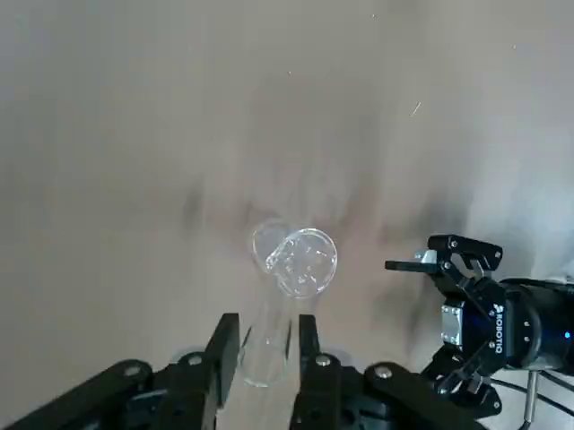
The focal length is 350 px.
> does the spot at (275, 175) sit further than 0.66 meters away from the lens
no
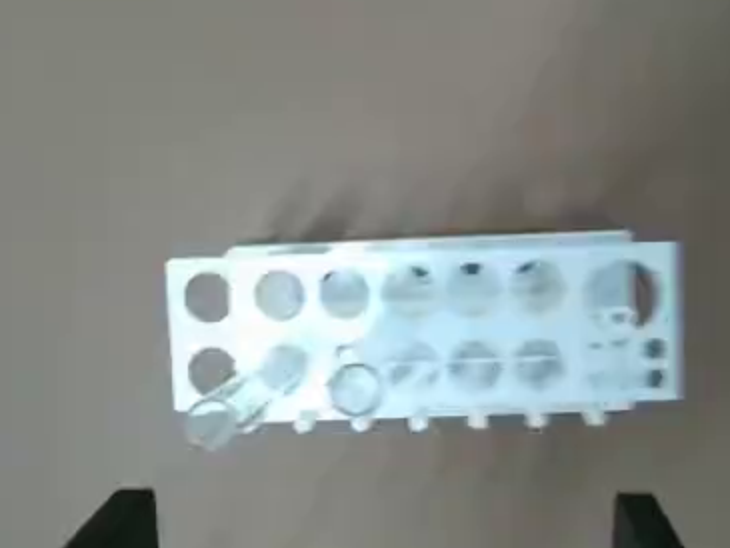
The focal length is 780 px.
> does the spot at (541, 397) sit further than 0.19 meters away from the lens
yes
